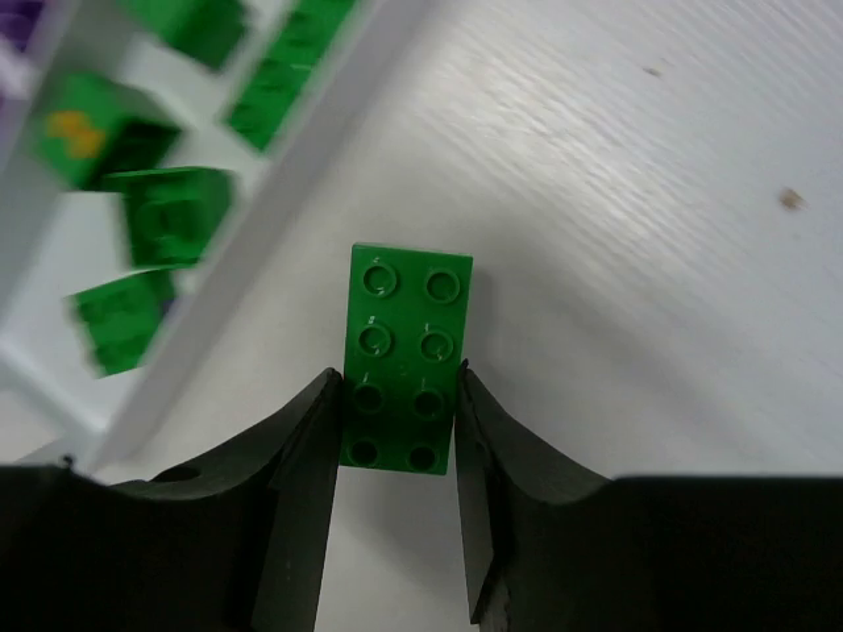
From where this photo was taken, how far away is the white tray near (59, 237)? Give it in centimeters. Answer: 19.1 centimeters
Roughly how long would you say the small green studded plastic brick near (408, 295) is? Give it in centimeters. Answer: 6.0 centimeters
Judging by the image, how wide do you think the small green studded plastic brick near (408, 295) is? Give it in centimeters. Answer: 3.0 centimeters
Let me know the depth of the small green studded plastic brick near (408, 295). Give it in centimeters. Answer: 13.5 centimeters
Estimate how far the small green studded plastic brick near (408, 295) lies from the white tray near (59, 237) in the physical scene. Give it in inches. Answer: 5.8 inches
